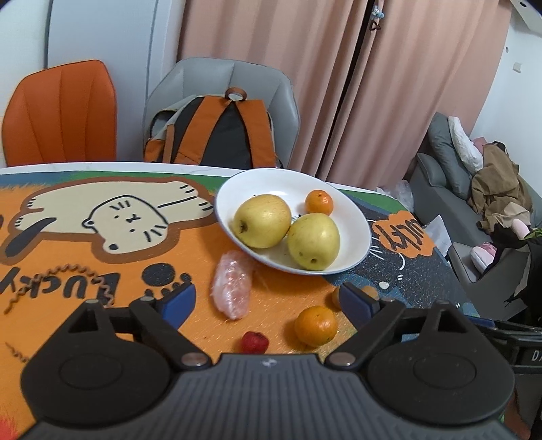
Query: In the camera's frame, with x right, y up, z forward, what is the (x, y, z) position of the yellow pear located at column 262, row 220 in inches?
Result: (-0.2, 0.2, 10.3)
